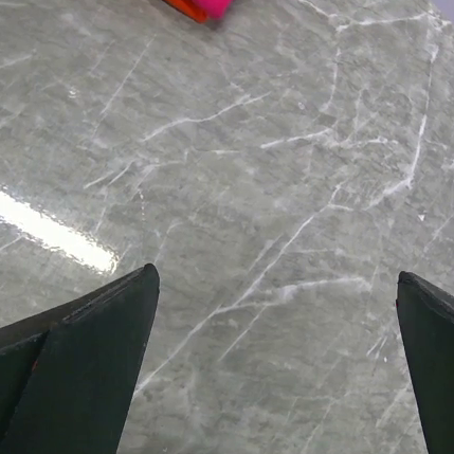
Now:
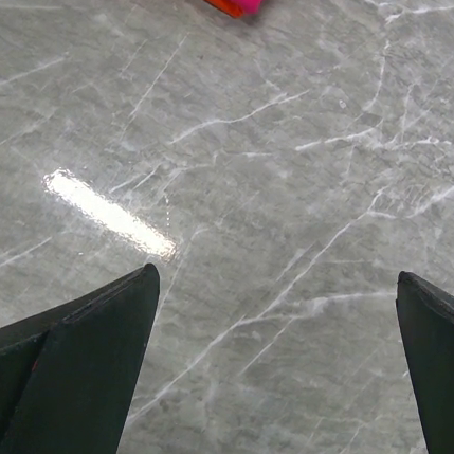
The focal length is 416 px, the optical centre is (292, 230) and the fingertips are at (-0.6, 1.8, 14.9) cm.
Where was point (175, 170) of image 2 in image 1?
[148, 167]
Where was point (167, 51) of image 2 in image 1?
[135, 52]
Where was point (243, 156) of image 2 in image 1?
[213, 153]
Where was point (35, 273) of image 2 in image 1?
[10, 270]
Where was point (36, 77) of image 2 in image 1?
[3, 74]
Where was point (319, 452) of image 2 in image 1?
[295, 429]
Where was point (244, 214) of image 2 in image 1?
[216, 208]
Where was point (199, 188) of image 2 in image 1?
[172, 184]
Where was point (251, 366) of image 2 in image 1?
[229, 352]
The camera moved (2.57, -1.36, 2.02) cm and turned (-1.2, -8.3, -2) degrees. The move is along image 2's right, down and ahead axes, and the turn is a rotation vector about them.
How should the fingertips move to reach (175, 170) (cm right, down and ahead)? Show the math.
Match in image 1: (148, 167)
Lens distortion: small
Corrected for the turn = (148, 167) rotated by (1.2, 8.3, 2) degrees = (215, 157)
Disparity in x = 215 − 175 = 40 px
Pixels from centre = 215 − 292 = -77 px
Depth = (focal length × move right − pixels from centre × move ahead) ÷ disparity = (416 × 2.57 − (-77) × 2.02) ÷ 40 = (1069.12 − (-155.54)) ÷ 40 = 1224.66 ÷ 40 = 30.6 cm
Right of the camera = (x − centre x) × depth ÷ focal length = (175 − 292) × 30.6 ÷ 416 = -8.6 cm
Down from the camera = (y − centre y) × depth ÷ focal length = (170 − 230) × 30.6 ÷ 416 = -4.4 cm
Offset = (right, down, depth) − fingertips = (-8.6, -4.4, 30.6) − (-0.6, 1.8, 14.9) = (-8.0, -6.2, 15.7) cm
Between the fingers? no
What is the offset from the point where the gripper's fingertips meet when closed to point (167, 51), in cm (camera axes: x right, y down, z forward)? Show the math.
Match in image 1: (135, 52)
Lens distortion: small
Corrected for the turn = (135, 52) rotated by (1.2, 8.3, 2) degrees = (206, 45)
Disparity in x = 206 − 167 = 39 px
Pixels from centre = 206 − 292 = -86 px
Depth = (focal length × move right − pixels from centre × move ahead) ÷ disparity = (416 × 2.57 − (-86) × 2.02) ÷ 39 = (1069.12 − (-173.72)) ÷ 39 = 1242.84 ÷ 39 = 31.9 cm
Right of the camera = (x − centre x) × depth ÷ focal length = (167 − 292) × 31.9 ÷ 416 = -9.6 cm
Down from the camera = (y − centre y) × depth ÷ focal length = (51 − 230) × 31.9 ÷ 416 = -13.7 cm
Offset = (right, down, depth) − fingertips = (-9.6, -13.7, 31.9) − (-0.6, 1.8, 14.9) = (-9.0, -15.5, 17.0) cm
Between the fingers? no
